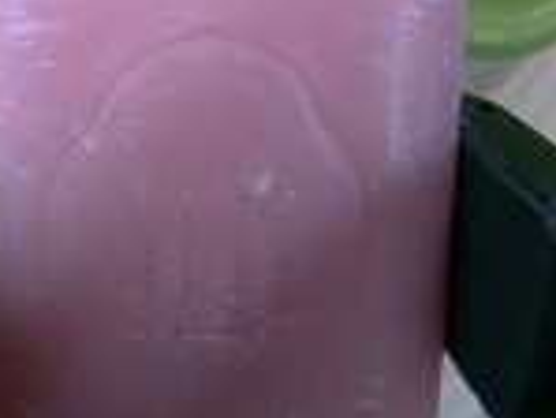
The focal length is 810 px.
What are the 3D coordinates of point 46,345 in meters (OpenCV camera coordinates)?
(-0.021, 0.013, 0.073)

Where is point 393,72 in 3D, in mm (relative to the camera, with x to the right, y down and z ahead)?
(10, -12, 74)

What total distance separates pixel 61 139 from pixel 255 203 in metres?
0.018

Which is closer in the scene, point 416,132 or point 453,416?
point 416,132

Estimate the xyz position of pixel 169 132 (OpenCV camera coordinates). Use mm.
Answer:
(-9, -7, 70)

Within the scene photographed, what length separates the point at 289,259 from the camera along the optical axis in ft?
0.246

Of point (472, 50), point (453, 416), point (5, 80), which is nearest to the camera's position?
point (5, 80)

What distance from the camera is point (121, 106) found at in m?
0.069

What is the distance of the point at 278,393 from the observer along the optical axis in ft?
0.255

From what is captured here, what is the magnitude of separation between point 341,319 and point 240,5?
3.0cm

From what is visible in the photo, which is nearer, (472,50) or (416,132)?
(416,132)

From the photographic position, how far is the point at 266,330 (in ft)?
0.250

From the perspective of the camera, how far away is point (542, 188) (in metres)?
0.075

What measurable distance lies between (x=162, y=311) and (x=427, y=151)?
28 millimetres

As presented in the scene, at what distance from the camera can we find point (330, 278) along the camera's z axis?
7.6 cm

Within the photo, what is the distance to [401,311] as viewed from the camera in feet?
0.262

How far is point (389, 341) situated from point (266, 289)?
13 millimetres

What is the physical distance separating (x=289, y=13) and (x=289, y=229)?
1.9 centimetres

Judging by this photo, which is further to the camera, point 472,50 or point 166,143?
point 472,50

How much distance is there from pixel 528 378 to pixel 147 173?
0.122ft

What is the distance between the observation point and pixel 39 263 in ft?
0.233

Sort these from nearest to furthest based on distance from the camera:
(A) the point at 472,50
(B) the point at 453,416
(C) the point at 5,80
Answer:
(C) the point at 5,80 → (A) the point at 472,50 → (B) the point at 453,416

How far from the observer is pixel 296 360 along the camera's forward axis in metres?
0.077
